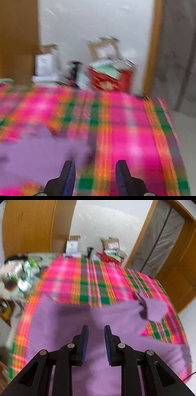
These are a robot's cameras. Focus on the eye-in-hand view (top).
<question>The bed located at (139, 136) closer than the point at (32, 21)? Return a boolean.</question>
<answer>true</answer>
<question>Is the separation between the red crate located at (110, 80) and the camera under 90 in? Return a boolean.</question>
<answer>true</answer>
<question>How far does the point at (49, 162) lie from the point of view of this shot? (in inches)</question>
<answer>I'd say 10.5 in.</answer>
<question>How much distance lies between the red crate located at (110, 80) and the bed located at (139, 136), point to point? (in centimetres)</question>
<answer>77.3 cm or so.</answer>
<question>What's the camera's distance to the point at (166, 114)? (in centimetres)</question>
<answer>It's 52.0 cm away.</answer>
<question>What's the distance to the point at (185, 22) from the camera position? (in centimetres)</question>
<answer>129.5 cm or so.</answer>
